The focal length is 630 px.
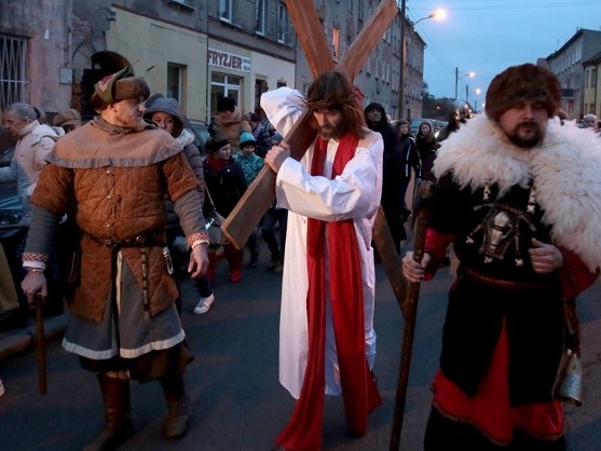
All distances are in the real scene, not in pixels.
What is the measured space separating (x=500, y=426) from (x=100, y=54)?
11.9 feet

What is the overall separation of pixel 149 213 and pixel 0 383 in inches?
71.3

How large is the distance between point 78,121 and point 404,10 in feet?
72.7

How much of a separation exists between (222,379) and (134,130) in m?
1.99

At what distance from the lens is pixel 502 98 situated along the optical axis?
2.44 meters

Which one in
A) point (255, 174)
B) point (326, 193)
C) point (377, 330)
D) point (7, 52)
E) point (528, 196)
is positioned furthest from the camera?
point (7, 52)

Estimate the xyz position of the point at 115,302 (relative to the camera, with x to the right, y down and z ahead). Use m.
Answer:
(-0.94, 0.39, 3.17)

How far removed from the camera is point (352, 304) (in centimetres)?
332

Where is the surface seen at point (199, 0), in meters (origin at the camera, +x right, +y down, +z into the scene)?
(-2.94, -6.53, 17.83)

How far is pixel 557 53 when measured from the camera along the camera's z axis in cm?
7774

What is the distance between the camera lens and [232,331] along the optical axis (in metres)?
5.36

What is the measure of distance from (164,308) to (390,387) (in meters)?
1.80

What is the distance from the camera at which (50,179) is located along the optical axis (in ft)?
10.2

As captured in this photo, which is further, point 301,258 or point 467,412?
point 301,258

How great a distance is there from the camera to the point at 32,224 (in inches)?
122

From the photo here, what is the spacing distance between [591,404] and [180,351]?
2.67 m

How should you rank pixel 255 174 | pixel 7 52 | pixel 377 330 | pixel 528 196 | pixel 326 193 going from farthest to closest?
1. pixel 7 52
2. pixel 255 174
3. pixel 377 330
4. pixel 326 193
5. pixel 528 196

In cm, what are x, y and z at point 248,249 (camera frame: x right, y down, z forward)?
(-70, 32, 840)

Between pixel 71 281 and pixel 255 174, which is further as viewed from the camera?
pixel 255 174

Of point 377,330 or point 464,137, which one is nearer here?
point 464,137

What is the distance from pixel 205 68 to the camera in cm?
1858

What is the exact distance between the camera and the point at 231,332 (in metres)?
5.33

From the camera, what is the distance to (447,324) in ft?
8.82
